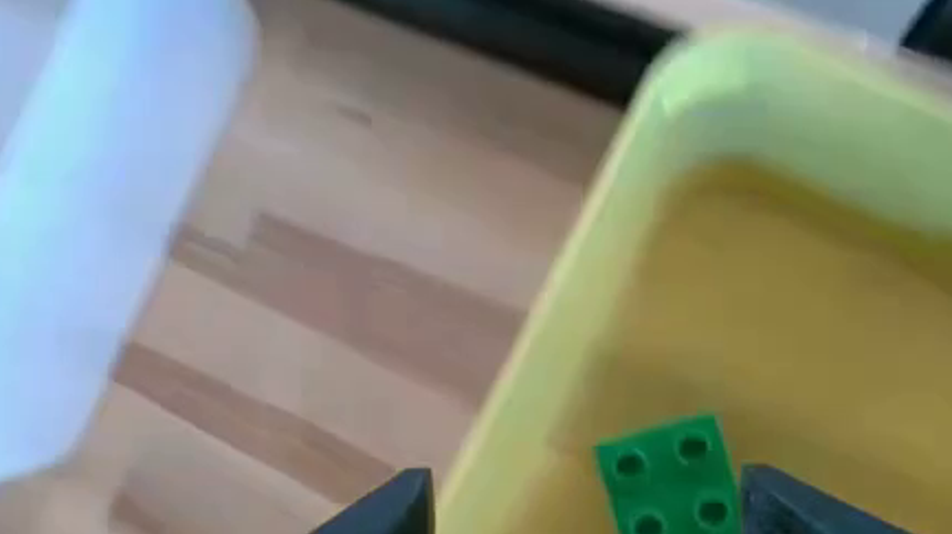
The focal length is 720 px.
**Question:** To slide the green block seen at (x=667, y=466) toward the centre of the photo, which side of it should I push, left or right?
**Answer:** Right

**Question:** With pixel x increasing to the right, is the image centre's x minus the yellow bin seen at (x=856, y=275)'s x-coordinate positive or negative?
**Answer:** Negative

